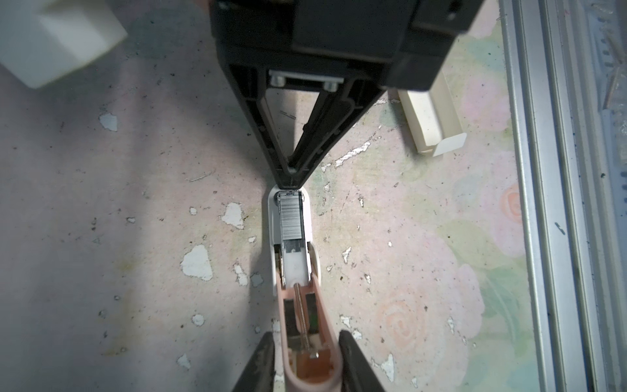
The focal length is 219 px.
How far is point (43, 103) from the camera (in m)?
0.132
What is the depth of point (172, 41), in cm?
14.8
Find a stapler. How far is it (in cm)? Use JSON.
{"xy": [291, 258], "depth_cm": 13.7}
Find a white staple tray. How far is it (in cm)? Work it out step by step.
Pixel: (431, 125)
Opposite edges: (408, 125), (455, 107)
Size in the image = sqrt((455 - 408)^2 + (125 - 107)^2) = 50 px
Physical size: about 3.8 cm
Distance = focal length * physical size / size in the image = 219 * 3.8 / 50 = 16.6 cm
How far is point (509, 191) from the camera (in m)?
0.182
